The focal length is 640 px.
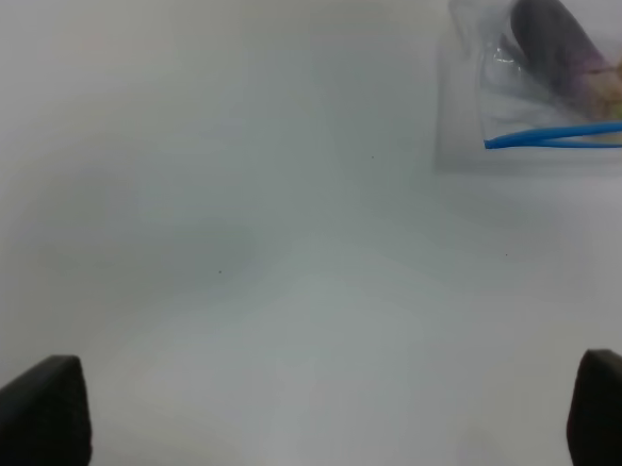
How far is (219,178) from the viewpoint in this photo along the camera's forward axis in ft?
1.583

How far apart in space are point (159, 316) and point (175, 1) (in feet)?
1.030

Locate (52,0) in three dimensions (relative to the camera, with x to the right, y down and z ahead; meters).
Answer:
(-0.230, -0.207, 0.585)

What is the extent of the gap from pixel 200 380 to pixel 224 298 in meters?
0.059

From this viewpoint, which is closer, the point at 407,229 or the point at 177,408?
the point at 177,408

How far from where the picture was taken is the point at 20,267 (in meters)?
0.427

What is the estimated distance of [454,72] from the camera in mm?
546

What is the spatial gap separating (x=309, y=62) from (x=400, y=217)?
0.555 feet

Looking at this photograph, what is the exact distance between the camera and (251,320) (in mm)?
415

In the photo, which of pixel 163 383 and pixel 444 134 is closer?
pixel 163 383

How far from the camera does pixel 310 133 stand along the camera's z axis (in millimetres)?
509

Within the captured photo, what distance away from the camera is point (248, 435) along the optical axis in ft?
1.213

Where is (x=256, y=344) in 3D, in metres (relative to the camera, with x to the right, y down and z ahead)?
(-0.034, 0.070, 0.405)

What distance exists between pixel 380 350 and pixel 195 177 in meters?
0.190

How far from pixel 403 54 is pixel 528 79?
10.6cm

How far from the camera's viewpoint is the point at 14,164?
48.0 centimetres

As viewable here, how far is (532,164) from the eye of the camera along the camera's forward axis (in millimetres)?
501

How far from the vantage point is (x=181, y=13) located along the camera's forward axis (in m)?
0.579

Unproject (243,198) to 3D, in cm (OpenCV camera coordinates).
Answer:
(-5.0, -2.5, 47.3)

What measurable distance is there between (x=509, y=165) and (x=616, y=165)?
83 millimetres

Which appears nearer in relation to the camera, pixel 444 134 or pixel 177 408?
pixel 177 408
